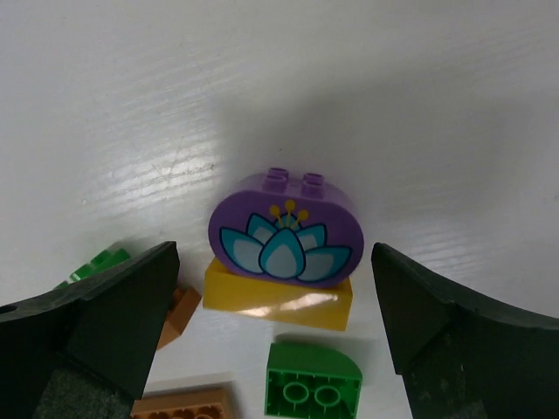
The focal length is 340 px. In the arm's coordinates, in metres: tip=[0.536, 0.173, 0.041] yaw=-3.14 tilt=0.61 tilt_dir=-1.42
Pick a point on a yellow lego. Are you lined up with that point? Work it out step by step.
Yellow lego: pixel (315, 307)
Spot straight below the gripper: (273, 251)
Gap right in the picture ≈ 0.019 m
Gap up in the picture ≈ -0.021 m
Picture right, in the arm's axes = (cos(yaw), sin(yaw)) = (cos(-3.14), sin(-3.14)) = (-1.000, -0.002)
Picture up, in the arm's axes = (-sin(yaw), cos(yaw)) = (0.002, -1.000)
Move = gap right · picture right + gap up · picture up = 0.019 · (-1.000, -0.002) + (-0.021) · (0.002, -1.000) = (-0.019, 0.021) m
Goal = tip + move = (0.536, 0.173) + (-0.019, 0.021) = (0.517, 0.194) m
Distance to move = √((-0.019)² + 0.021²) = 0.028 m
Lined up (within 0.02 m)? 0.028 ≥ 0.02, so no
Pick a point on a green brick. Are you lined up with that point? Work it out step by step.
Green brick: pixel (313, 381)
Spot straight below the gripper: (273, 251)
Gap right in the picture ≈ 0.019 m
Gap up in the picture ≈ -0.075 m
Picture right, in the arm's axes = (cos(yaw), sin(yaw)) = (cos(-3.14), sin(-3.14)) = (-1.000, -0.002)
Picture up, in the arm's axes = (-sin(yaw), cos(yaw)) = (0.002, -1.000)
Move = gap right · picture right + gap up · picture up = 0.019 · (-1.000, -0.002) + (-0.075) · (0.002, -1.000) = (-0.019, 0.075) m
Goal = tip + move = (0.536, 0.173) + (-0.019, 0.075) = (0.517, 0.248) m
Distance to move = √((-0.019)² + 0.075²) = 0.077 m
Lined up (within 0.02 m)? 0.077 ≥ 0.02, so no
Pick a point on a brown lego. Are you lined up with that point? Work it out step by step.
Brown lego: pixel (185, 300)
Spot straight below the gripper: (273, 251)
Gap right in the picture ≈ -0.047 m
Gap up in the picture ≈ -0.034 m
Picture right, in the arm's axes = (cos(yaw), sin(yaw)) = (cos(-3.14), sin(-3.14)) = (-1.000, -0.002)
Picture up, in the arm's axes = (-sin(yaw), cos(yaw)) = (0.002, -1.000)
Move = gap right · picture right + gap up · picture up = -0.047 · (-1.000, -0.002) + (-0.034) · (0.002, -1.000) = (0.047, 0.034) m
Goal = tip + move = (0.536, 0.173) + (0.047, 0.034) = (0.583, 0.207) m
Distance to move = √(0.047² + 0.034²) = 0.058 m
Lined up (within 0.02 m)? 0.058 ≥ 0.02, so no
